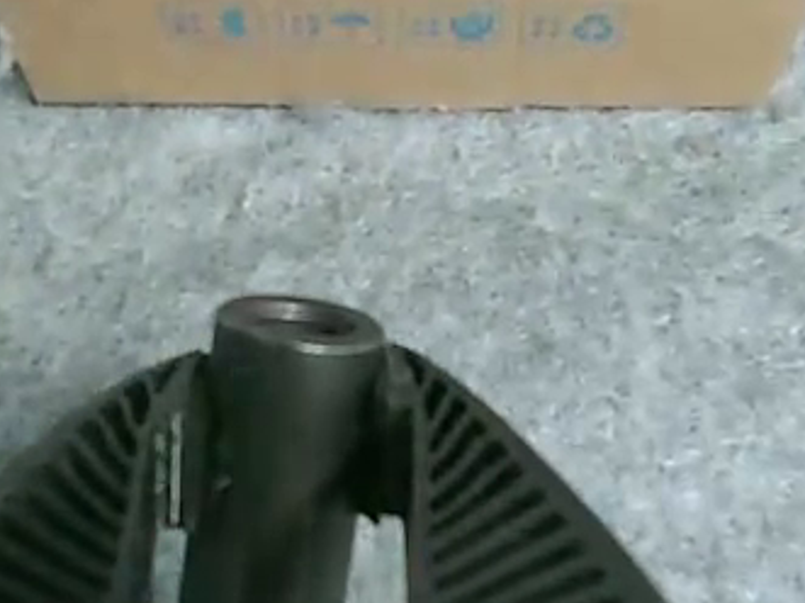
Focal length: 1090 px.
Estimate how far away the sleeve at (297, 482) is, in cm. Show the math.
Real span ≈ 2.0 cm
Opposite edges: (201, 468), (379, 494)
Span in pixels = √((379 − 201)² + (494 − 468)²) = 180 px
Depth = focal length × real span / span in pixels = 1090 × 2.0 / 180 = 12.1 cm
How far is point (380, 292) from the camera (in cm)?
19.9
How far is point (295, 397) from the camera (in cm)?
11.6
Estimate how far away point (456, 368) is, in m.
0.189
